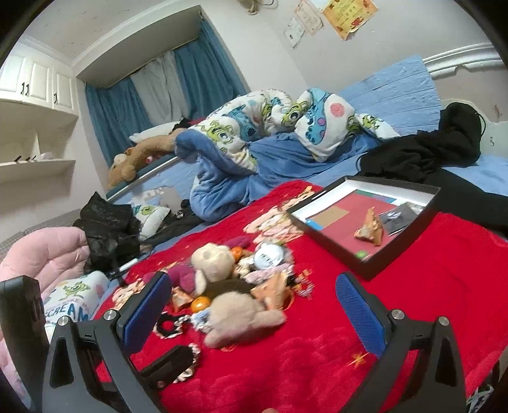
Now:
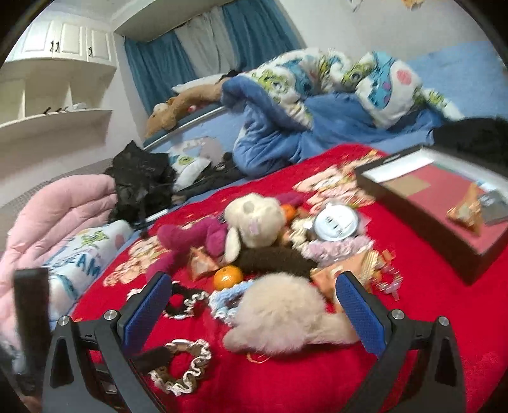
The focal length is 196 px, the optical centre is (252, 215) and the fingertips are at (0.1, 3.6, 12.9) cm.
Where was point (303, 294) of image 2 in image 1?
[242, 301]
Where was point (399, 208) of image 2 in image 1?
[317, 237]
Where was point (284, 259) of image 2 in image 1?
[236, 286]
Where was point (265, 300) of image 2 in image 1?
[222, 307]
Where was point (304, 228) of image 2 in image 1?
[247, 263]
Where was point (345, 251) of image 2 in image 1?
[271, 275]
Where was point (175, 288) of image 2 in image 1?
[165, 317]
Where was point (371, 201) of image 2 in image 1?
[300, 234]
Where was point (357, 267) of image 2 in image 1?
[274, 283]
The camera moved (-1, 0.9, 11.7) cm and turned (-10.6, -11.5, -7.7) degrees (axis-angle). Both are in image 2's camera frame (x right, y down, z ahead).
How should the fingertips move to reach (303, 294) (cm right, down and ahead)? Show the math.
Same point in image 1: (242, 301)
Lens distortion: small
Without the rotation = (242, 301) rotated by (10.6, 11.5, 7.7) degrees = (272, 261)
Disparity in y = 261 - 294 = -33 px
Pixels from centre = 261 - 215 = 46 px
Depth = (focal length * move down - pixels from centre * move ahead) / disparity = (196 * 0.9 - 46 * 11.7) / (-33) = (176.4 - 538.2) / (-33) = -361.8 / (-33) = 11.0 cm
Right of the camera ~ 3.1 cm
Down from the camera ~ 4.8 cm
From the fingertips = (right, down, depth) - fingertips = (3.1, 4.8, 11.0) - (0.1, 3.6, 12.9) = (3.0, 1.2, -1.9) cm
Between the fingers? maybe
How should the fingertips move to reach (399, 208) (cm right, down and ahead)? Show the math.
Same point in image 1: (317, 237)
Lens distortion: too large to triangulate
Estimated depth ~ 20.8 cm
Right of the camera ~ 19.5 cm
Down from the camera ~ -1.0 cm
From the fingertips = (right, down, depth) - fingertips = (19.5, -1.0, 20.8) - (0.1, 3.6, 12.9) = (19.4, -4.6, 7.9) cm
Between the fingers? no
